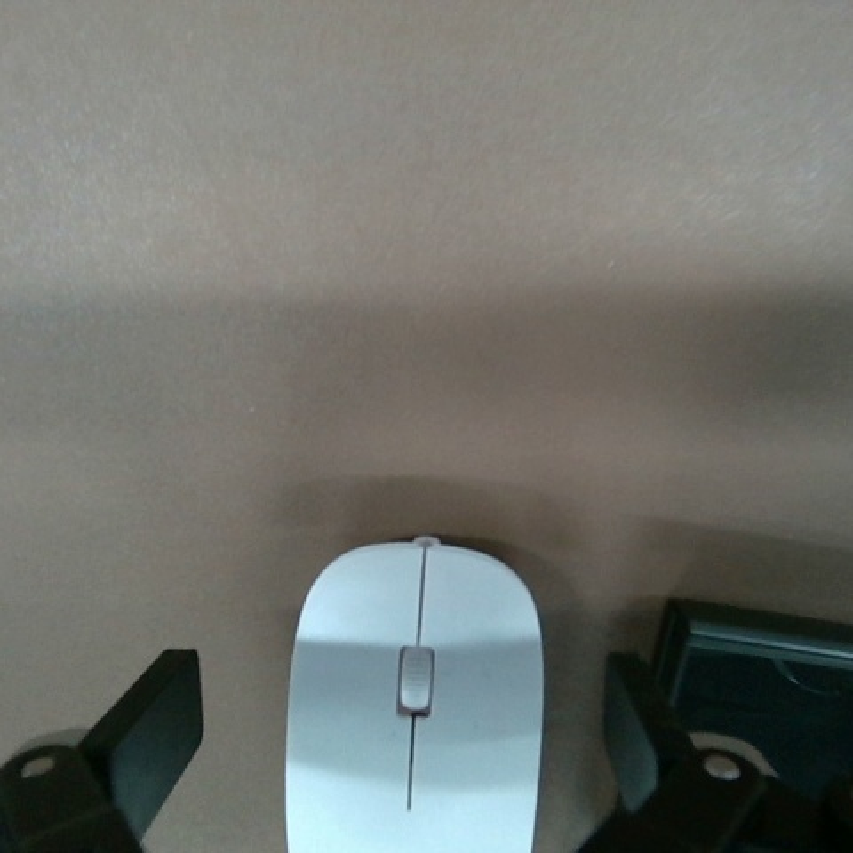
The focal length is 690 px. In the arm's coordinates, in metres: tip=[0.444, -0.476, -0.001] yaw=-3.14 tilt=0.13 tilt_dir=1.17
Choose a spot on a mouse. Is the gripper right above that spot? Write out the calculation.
Mouse: at (418, 695)
Spot straight below the gripper: (403, 694)
Error right in the image ≈ 0.006 m
Error up in the image ≈ 0.010 m
Image right, in the arm's axes = (cos(yaw), sin(yaw)) = (cos(-3.14), sin(-3.14)) = (-1.000, -0.002)
Image up, in the arm's axes = (-sin(yaw), cos(yaw)) = (0.002, -1.000)
Move = error right · image right + error up · image up = 0.006 · (-1.000, -0.002) + 0.010 · (0.002, -1.000) = (-0.006, -0.010) m
Target = tip + move = (0.444, -0.476) + (-0.006, -0.010) = (0.438, -0.486) m
Length of the move = √((-0.006)² + (-0.010)²) = 0.012 m
Lined up (within 0.02 m)? 0.012 < 0.02, so yes
